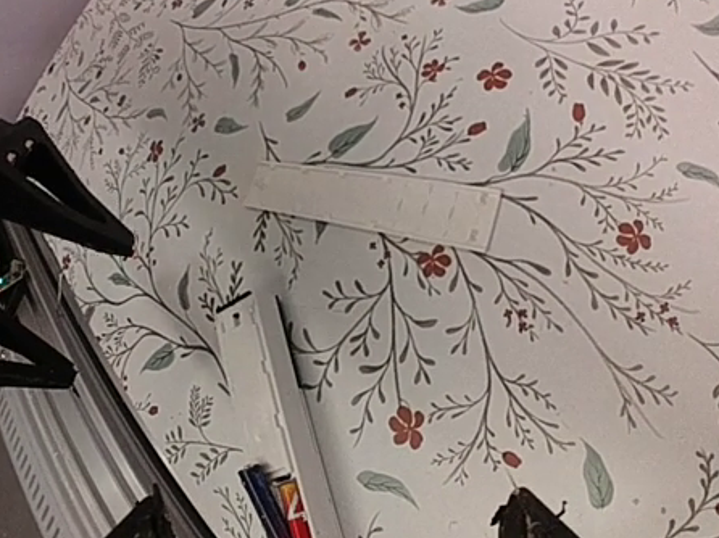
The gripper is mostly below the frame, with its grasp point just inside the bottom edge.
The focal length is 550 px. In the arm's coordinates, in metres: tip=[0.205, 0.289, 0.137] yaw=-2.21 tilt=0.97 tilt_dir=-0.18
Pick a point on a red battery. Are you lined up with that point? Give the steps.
Red battery: pixel (287, 488)
Where the gripper would land if it went straight down: (518, 475)
Offset right in the picture ≈ -0.095 m
Offset up in the picture ≈ -0.002 m
Picture right, in the arm's axes = (cos(yaw), sin(yaw)) = (cos(-2.21), sin(-2.21)) = (-0.597, -0.803)
Picture up, in the arm's axes = (-sin(yaw), cos(yaw)) = (0.803, -0.597)
Move = offset right · picture right + offset up · picture up = -0.095 · (-0.597, -0.803) + (-0.002) · (0.803, -0.597) = (0.055, 0.077) m
Goal = tip + move = (0.205, 0.289) + (0.055, 0.077) = (0.260, 0.366) m
Distance to move = √(0.055² + 0.077²) = 0.095 m
Lined up (within 0.02 m)? 0.095 ≥ 0.02, so no
